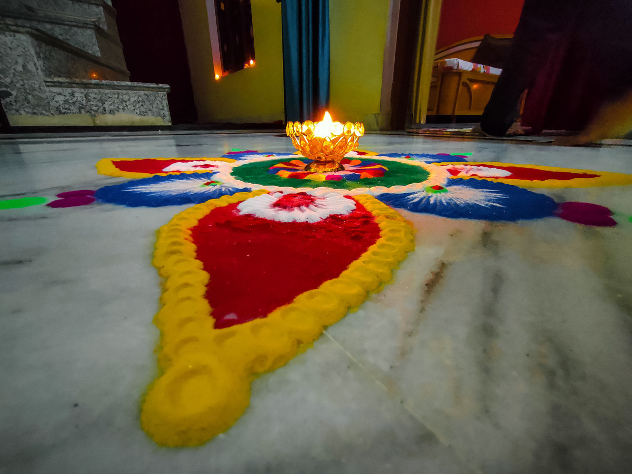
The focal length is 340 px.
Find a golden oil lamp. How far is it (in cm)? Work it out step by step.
Pixel: (324, 141)
Edges: (292, 141), (357, 141)
Size in pixels = 357 - 292 = 65 px
Real size ≈ 8.7 cm
Distance from the camera = focal length * real size / size in pixels = 340 * 8.7 / 65 = 45.5 cm
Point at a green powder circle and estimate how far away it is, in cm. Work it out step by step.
Pixel: (386, 180)
Edges: (232, 176), (428, 174)
Size in pixels = sqrt((428 - 232)^2 + (176 - 174)^2) = 196 px
Real size ≈ 25.0 cm
Distance from the camera = focal length * real size / size in pixels = 340 * 25.0 / 196 = 43.4 cm
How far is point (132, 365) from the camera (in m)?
0.164
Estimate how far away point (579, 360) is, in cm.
16.7
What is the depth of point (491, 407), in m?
0.152
